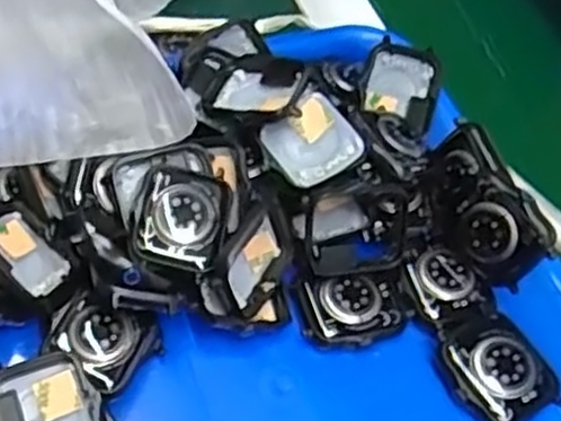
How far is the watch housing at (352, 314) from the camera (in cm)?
33.9
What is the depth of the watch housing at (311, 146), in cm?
34.2
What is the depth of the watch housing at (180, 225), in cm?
32.2
